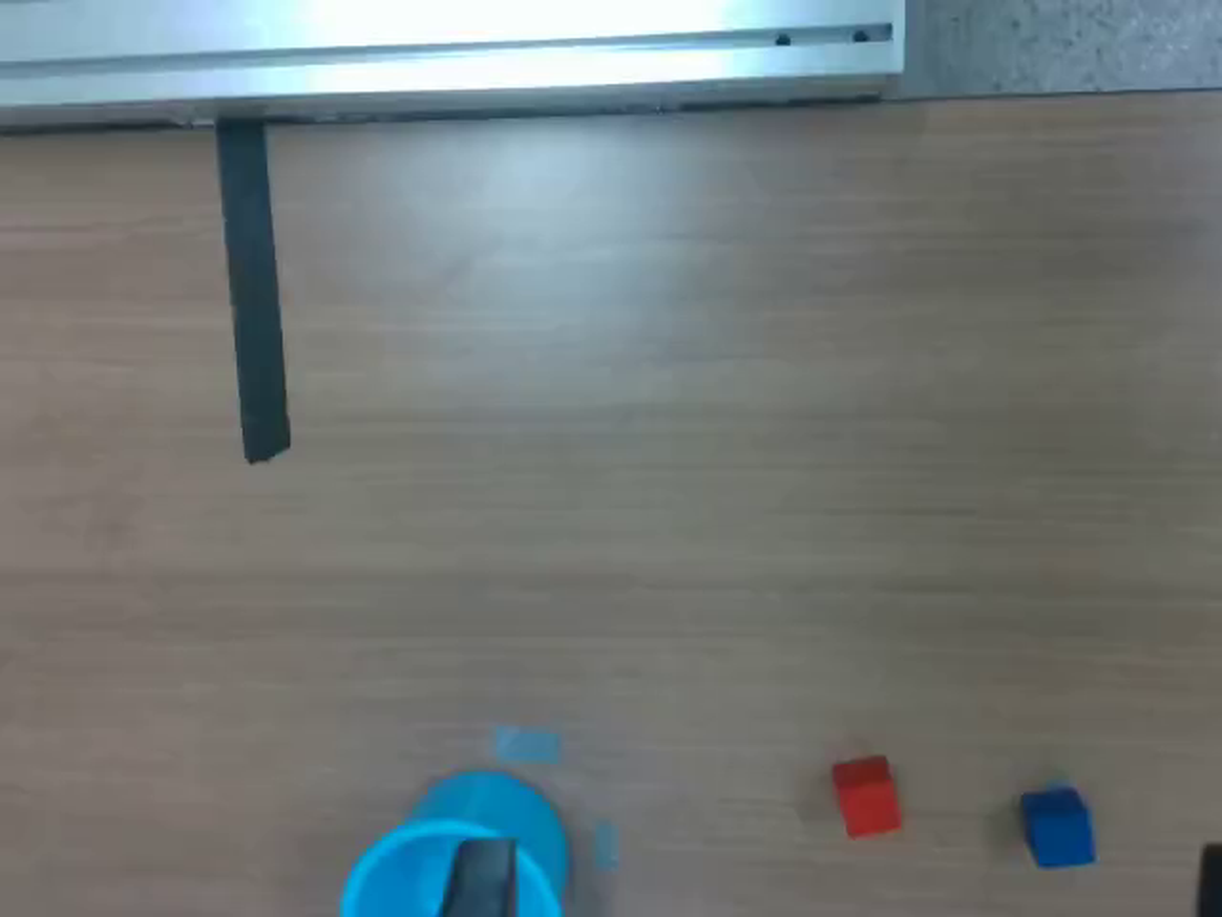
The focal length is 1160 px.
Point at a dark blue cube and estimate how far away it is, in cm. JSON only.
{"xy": [1056, 824], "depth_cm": 52.6}
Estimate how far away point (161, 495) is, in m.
0.576
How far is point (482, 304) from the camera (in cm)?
54.3
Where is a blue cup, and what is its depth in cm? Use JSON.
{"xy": [405, 879], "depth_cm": 57.7}
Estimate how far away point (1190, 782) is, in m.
0.543
